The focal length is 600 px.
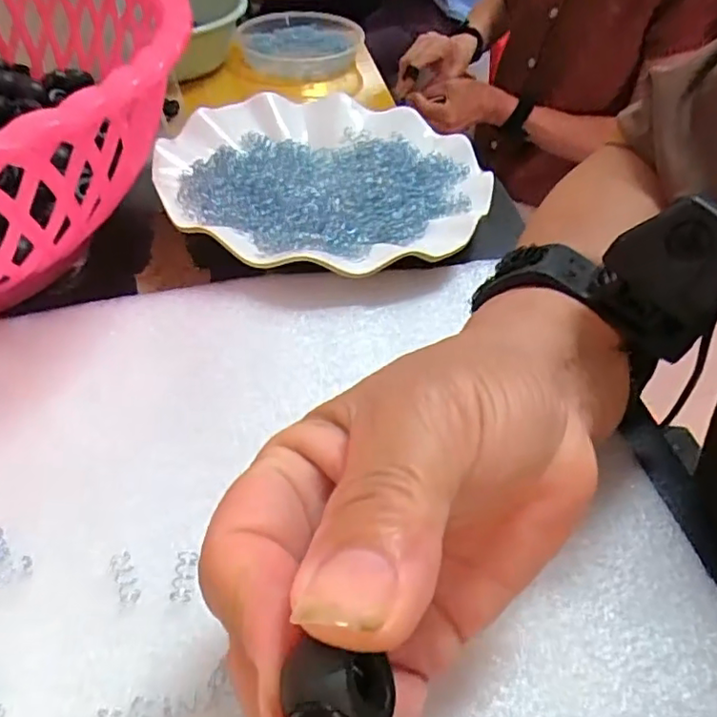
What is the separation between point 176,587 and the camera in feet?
0.63

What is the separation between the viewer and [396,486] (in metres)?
0.11

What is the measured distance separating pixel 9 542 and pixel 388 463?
0.15m

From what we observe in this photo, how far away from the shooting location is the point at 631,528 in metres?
0.22

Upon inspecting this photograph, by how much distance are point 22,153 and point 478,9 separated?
0.90 meters

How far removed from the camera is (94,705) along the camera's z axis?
0.559 ft

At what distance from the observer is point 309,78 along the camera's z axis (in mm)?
1046

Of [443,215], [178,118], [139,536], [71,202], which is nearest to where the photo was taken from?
[139,536]

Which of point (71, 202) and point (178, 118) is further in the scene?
point (178, 118)

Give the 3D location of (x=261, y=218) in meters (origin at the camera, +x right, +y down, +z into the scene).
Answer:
(-0.049, -0.071, 0.303)

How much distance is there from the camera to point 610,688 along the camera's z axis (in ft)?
0.59

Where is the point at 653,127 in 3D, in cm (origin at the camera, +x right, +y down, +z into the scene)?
(13.5, -10.6, 27.5)

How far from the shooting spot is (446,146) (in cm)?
37.0

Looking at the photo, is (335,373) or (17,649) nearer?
(17,649)

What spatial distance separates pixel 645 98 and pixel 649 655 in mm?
237

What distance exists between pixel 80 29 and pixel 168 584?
0.33 m

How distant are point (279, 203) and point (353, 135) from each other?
4.16 inches

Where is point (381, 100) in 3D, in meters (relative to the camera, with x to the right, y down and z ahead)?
(0.048, -0.535, 1.244)

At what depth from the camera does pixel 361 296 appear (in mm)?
291

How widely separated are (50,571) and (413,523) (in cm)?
14.7

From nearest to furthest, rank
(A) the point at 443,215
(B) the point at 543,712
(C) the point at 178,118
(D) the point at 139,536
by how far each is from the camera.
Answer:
1. (B) the point at 543,712
2. (D) the point at 139,536
3. (A) the point at 443,215
4. (C) the point at 178,118

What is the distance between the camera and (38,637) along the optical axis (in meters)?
0.18

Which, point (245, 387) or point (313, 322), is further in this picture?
point (313, 322)
